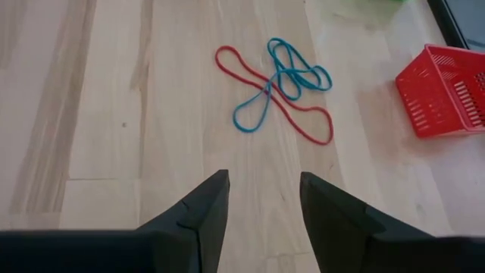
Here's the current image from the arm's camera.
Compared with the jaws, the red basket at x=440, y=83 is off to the right.
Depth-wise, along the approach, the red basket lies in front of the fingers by 0.182 m.
